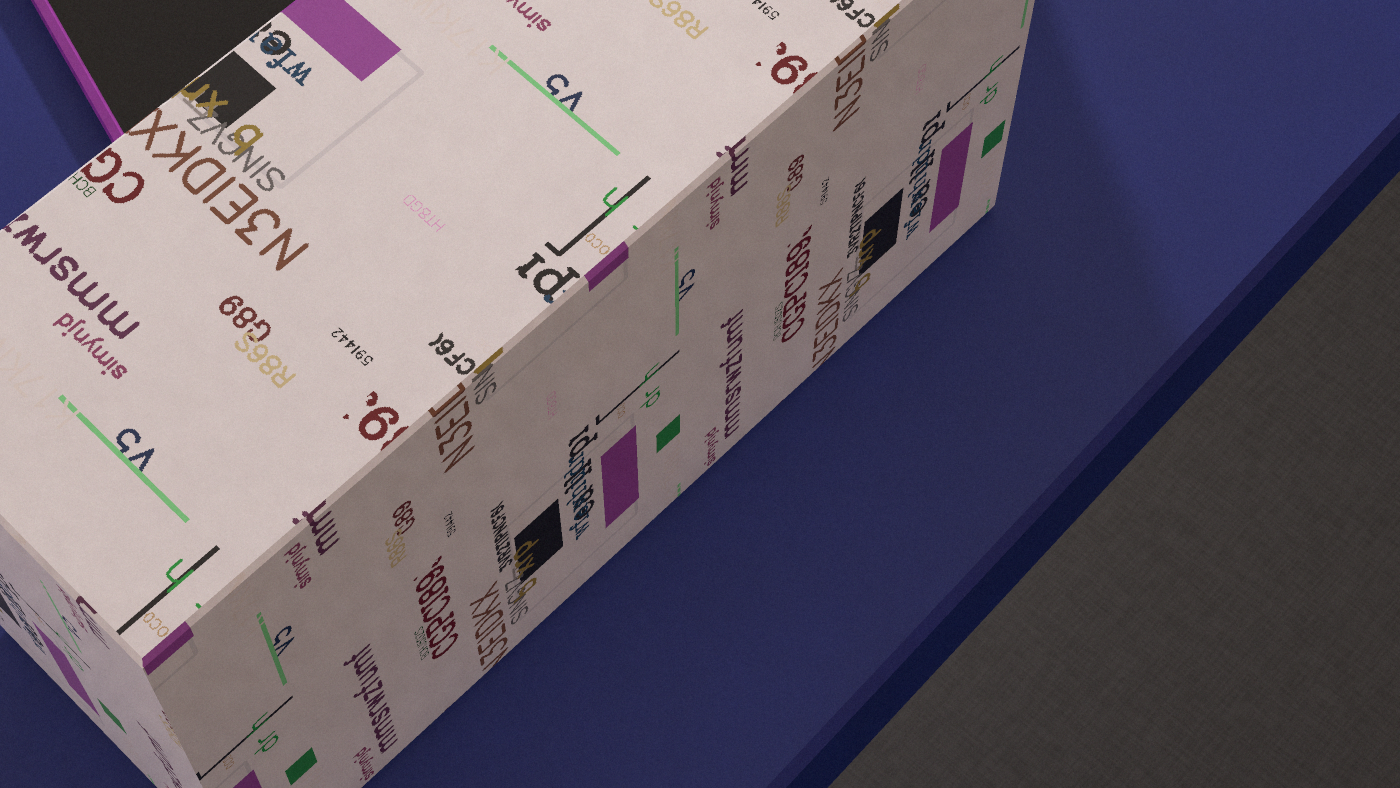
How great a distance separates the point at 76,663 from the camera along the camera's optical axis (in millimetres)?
384

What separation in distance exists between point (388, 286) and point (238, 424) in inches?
1.09

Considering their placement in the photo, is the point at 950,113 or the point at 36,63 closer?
the point at 950,113

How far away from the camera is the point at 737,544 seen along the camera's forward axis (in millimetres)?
440

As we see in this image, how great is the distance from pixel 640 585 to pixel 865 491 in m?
0.041

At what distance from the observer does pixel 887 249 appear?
1.445 feet

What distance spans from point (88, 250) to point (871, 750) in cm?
82.0

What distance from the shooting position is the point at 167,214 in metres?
0.358

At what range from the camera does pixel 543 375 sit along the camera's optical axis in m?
0.364

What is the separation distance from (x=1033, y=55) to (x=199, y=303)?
191mm

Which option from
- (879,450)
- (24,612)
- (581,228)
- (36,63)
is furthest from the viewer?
(36,63)

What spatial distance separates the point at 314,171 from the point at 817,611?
0.122 metres

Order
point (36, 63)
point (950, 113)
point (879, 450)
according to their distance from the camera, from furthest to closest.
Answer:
1. point (36, 63)
2. point (879, 450)
3. point (950, 113)

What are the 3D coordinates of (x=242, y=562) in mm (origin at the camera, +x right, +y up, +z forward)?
(-58, -21, 335)

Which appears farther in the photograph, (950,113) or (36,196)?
(36,196)

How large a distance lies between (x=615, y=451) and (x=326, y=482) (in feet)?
0.245

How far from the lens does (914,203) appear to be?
435 mm

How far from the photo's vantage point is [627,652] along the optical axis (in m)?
0.431

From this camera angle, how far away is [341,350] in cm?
34.9

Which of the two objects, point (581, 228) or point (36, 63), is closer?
point (581, 228)

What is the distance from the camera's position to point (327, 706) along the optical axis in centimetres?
38.5

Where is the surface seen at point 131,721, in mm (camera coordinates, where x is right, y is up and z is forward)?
(-82, -47, 381)

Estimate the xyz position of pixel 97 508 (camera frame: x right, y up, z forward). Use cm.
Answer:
(-7.7, -1.5, 33.8)
